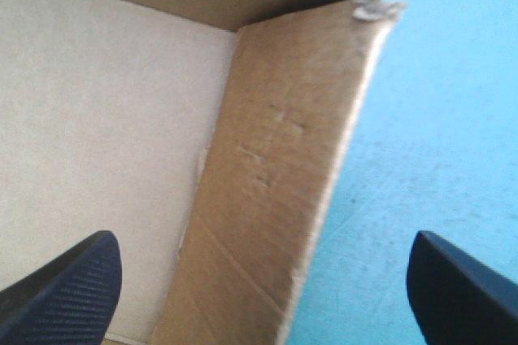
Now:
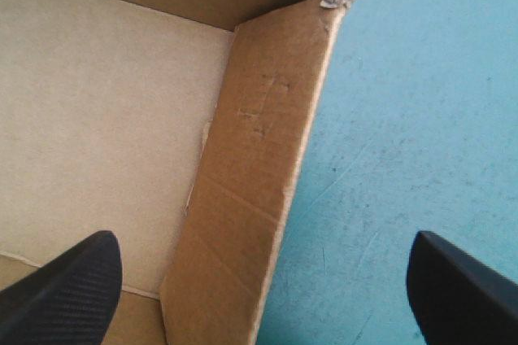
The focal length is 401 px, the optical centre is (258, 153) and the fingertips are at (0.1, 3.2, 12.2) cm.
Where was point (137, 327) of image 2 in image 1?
out of view
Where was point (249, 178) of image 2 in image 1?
[249, 241]
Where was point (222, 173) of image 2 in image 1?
[218, 222]
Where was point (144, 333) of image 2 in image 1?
out of view
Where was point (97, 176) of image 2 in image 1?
[74, 210]
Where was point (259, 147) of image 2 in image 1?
[263, 203]
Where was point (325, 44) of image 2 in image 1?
[359, 75]
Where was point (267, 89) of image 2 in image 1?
[274, 125]
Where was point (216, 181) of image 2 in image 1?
[211, 229]
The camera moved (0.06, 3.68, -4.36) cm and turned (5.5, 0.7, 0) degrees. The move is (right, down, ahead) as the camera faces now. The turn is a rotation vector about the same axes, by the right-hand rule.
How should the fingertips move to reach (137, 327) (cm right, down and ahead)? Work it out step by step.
Same point in image 1: out of view, so can't triangulate
Depth by eye ≈ 21.7 cm
Right of the camera = (x − centre x) × depth ÷ focal length = (137 − 258) × 21.7 ÷ 401 = -6.5 cm
Down from the camera = (y − centre y) × depth ÷ focal length = (327 − 153) × 21.7 ÷ 401 = 9.4 cm
Offset = (right, down, depth) − fingertips = (-6.5, 9.4, 21.7) − (0.1, 3.2, 12.2) = (-6.6, 6.2, 9.5) cm
Between the fingers? no
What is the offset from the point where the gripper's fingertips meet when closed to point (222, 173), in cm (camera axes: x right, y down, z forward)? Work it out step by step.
Same point in image 1: (218, 222)
Lens distortion: small
Corrected for the turn = (218, 222) rotated by (-5.5, -0.7, 0) degrees = (212, 263)
Disparity in y = 263 − 173 = 90 px
Pixels from centre = 263 − 153 = 110 px
Depth = (focal length × move down − pixels from centre × move ahead) ÷ disparity = (401 × 3.68 − 110 × (-4.36)) ÷ 90 = (1475.68 − (-479.6)) ÷ 90 = 1955.28 ÷ 90 = 21.7 cm
Right of the camera = (x − centre x) × depth ÷ focal length = (222 − 258) × 21.7 ÷ 401 = -1.9 cm
Down from the camera = (y − centre y) × depth ÷ focal length = (173 − 153) × 21.7 ÷ 401 = 1.1 cm
Offset = (right, down, depth) − fingertips = (-1.9, 1.1, 21.7) − (0.1, 3.2, 12.2) = (-2.0, -2.1, 9.5) cm
Between the fingers? no
